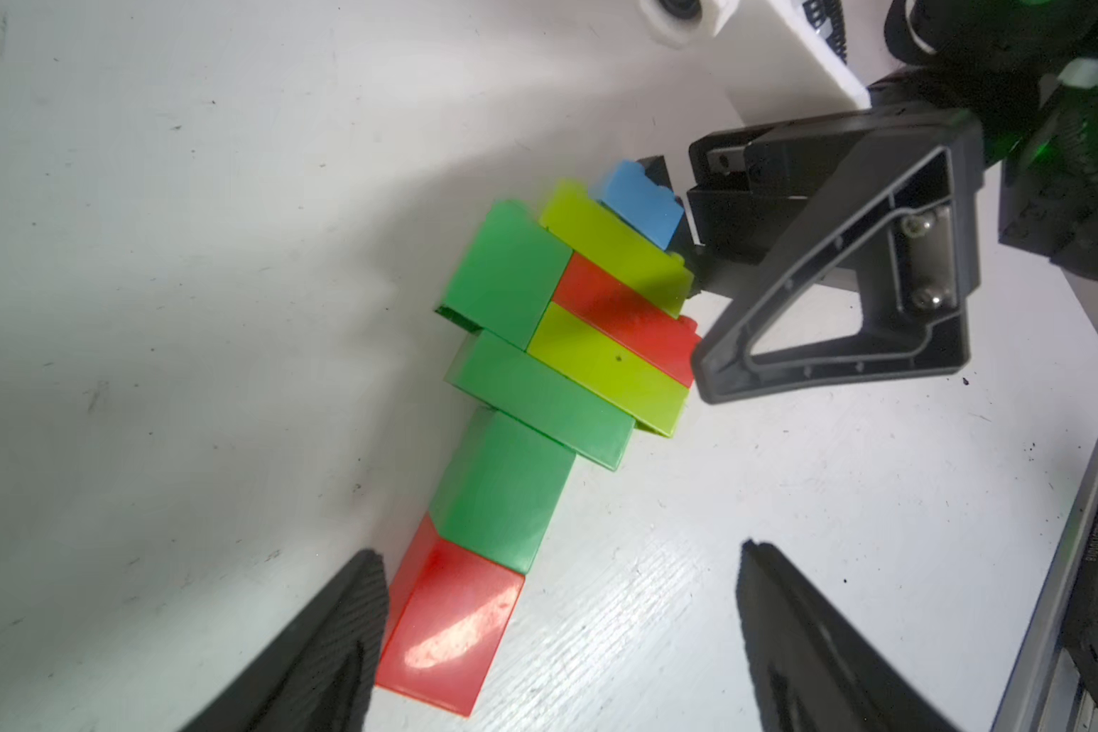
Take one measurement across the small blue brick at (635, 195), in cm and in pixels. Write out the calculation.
Real size ≈ 3.4 cm
Edge pixels: (608, 174), (677, 227)
Size in pixels = √((677 - 608)² + (227 - 174)²) = 87 px
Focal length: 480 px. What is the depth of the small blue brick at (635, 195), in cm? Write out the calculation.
Distance from the camera = focal length × real size / size in pixels = 480 × 3.4 / 87 = 18.8 cm
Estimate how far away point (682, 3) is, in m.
0.139
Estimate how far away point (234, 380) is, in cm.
16.1
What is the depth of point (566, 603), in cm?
19.1
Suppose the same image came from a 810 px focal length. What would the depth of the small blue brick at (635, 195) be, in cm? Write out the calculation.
Distance from the camera = focal length × real size / size in pixels = 810 × 3.4 / 87 = 31.7 cm
